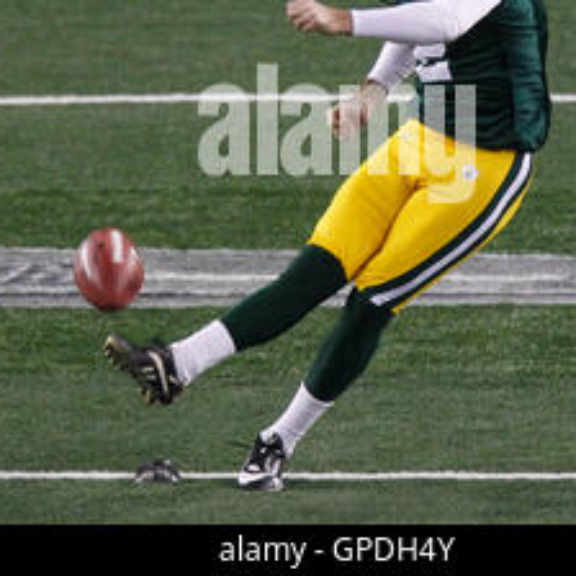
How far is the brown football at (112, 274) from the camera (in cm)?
1560.2
